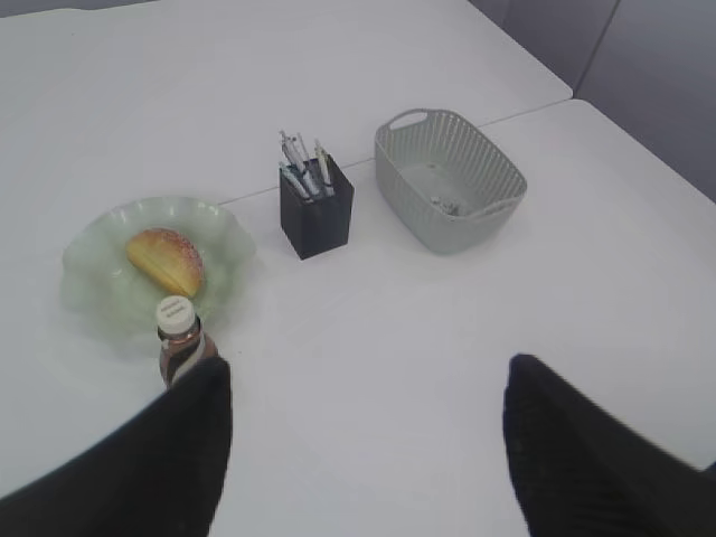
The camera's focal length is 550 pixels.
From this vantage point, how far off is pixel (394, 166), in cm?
Approximately 74.1 centimeters.
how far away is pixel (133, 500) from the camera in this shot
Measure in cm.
Approximately 7.3 centimeters.
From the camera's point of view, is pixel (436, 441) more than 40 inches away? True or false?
False.
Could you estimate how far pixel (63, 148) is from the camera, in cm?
Approximately 82.7 centimeters.
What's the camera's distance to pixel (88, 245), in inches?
Approximately 26.2 inches.
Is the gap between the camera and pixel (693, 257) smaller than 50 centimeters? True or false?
False.
